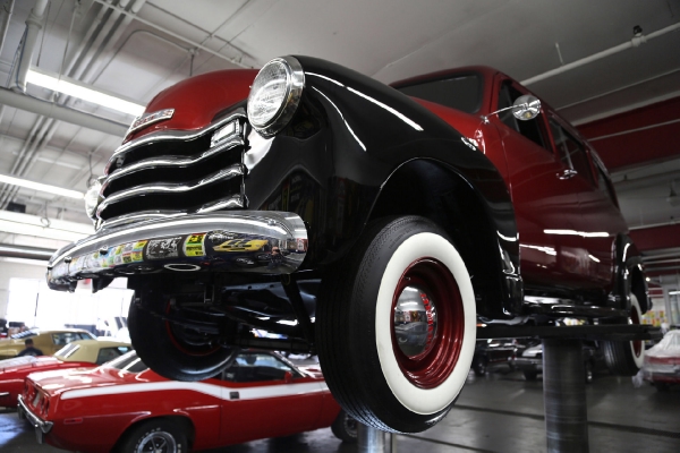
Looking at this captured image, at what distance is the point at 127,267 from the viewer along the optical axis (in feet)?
4.72

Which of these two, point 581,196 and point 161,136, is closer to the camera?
point 161,136

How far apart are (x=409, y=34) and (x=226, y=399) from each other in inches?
174

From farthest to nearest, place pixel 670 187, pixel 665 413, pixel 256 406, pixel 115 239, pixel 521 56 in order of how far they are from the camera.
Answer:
pixel 670 187 > pixel 665 413 > pixel 521 56 > pixel 256 406 > pixel 115 239

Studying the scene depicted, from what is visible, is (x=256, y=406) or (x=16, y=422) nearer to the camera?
(x=256, y=406)

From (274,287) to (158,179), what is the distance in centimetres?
55

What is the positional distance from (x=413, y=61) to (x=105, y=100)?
3645 millimetres

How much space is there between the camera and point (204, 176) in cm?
161

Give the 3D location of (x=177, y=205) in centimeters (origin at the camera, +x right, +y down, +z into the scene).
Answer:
(-55, -7, 164)

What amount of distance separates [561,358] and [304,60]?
2.94 m

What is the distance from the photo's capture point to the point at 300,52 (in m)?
6.02

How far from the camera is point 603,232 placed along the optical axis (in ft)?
10.1

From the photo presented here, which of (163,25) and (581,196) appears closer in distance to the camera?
(581,196)

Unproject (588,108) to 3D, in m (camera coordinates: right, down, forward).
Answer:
(3.74, -1.78, 7.32)

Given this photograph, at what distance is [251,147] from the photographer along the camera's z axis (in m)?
1.52

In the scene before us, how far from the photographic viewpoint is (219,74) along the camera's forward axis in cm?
196

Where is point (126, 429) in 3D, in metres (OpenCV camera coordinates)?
(-1.86, 1.77, 4.24)

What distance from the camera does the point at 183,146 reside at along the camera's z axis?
167cm

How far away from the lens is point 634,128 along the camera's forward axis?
718cm

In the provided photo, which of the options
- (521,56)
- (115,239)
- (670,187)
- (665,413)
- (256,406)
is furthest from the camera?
(670,187)

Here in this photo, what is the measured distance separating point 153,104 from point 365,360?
133 centimetres

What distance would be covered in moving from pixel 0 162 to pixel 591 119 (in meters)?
12.0

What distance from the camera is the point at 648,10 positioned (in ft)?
17.0
